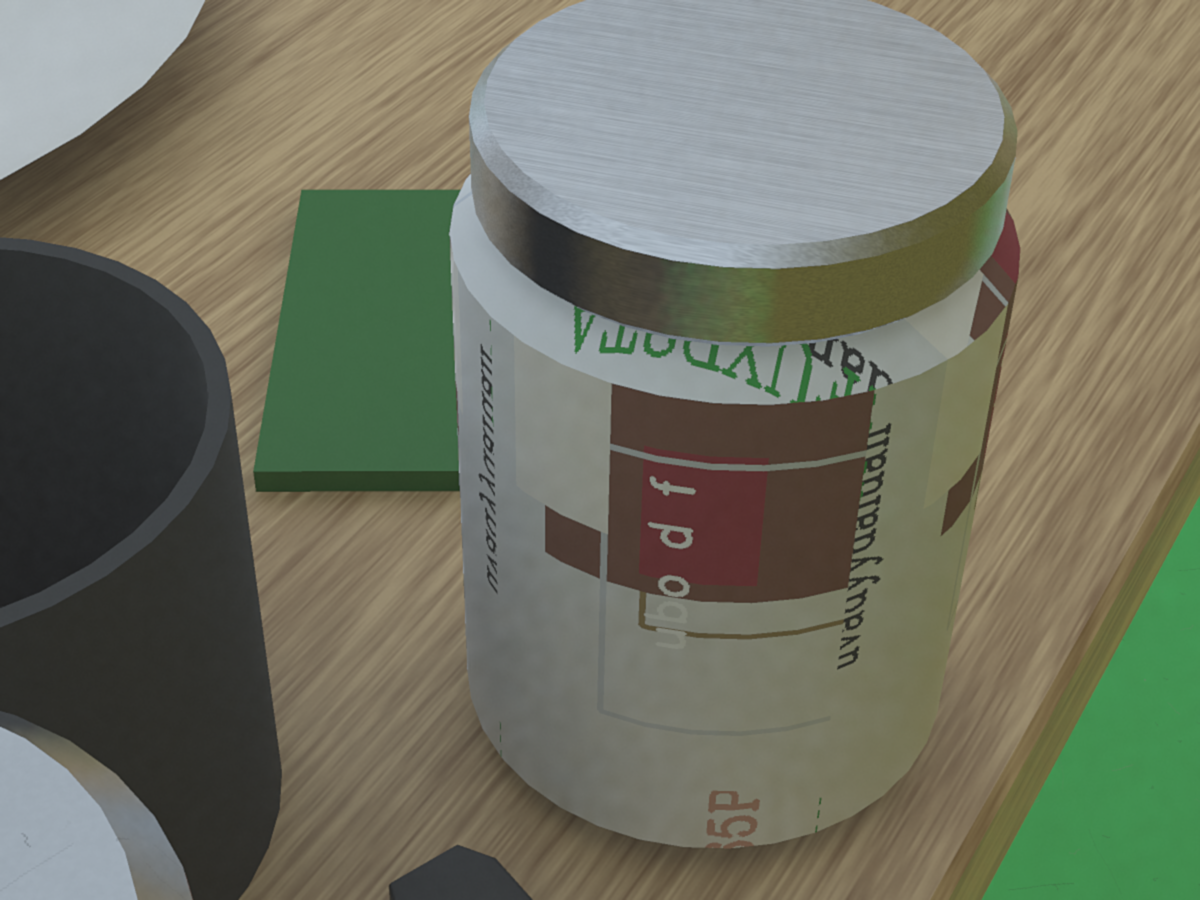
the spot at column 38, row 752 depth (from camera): 156 mm
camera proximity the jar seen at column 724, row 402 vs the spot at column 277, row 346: The jar seen at column 724, row 402
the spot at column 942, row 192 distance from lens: 241 mm
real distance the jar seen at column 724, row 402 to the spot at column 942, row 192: 37 mm
